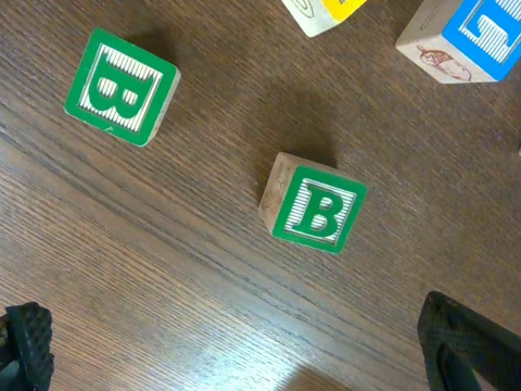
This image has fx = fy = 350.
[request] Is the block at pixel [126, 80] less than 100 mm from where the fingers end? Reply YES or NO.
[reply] YES
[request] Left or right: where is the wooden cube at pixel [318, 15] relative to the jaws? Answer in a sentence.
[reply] To bring the tool in line with the wooden cube at pixel [318, 15], nudge it right.
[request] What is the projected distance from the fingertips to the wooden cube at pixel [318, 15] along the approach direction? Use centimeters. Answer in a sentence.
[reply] In the gripper's forward direction, the gap from the tips to the wooden cube at pixel [318, 15] measures 7.2 cm.
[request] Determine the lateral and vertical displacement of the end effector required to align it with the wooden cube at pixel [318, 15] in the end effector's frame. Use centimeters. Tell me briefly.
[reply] Go 3.5 cm to the right and 7.5 cm up.
